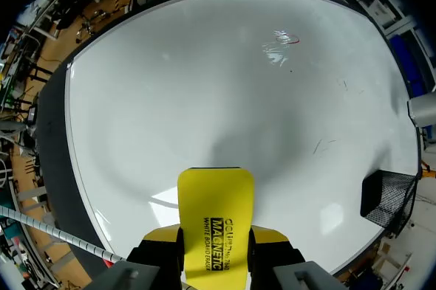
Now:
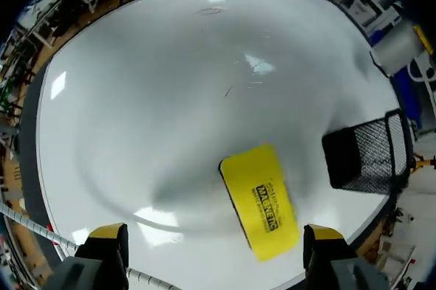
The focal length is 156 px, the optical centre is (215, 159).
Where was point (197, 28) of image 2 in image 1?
[285, 63]
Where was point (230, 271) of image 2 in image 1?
hidden
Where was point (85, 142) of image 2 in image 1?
[168, 187]
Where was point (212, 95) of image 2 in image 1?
[305, 152]
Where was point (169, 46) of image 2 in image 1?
[262, 83]
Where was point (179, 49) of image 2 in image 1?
[275, 91]
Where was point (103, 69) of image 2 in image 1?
[176, 95]
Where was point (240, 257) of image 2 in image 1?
hidden
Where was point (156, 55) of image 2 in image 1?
[250, 93]
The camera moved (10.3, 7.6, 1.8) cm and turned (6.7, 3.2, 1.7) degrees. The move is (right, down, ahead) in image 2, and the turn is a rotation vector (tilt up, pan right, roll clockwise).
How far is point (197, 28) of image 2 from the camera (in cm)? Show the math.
In image 1: (285, 63)
Lens distortion: too large to triangulate
Depth ≈ 15.9 cm
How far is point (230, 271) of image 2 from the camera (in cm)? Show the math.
In image 1: hidden, so can't triangulate
Depth ≈ 14.8 cm
